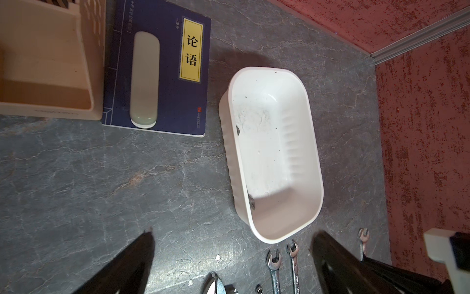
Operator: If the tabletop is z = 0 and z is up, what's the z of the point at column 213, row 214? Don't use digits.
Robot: Zero inches.
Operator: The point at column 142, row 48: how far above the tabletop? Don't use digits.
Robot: Two inches.
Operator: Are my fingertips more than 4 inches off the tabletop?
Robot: Yes.
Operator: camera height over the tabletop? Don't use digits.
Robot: Ten inches.
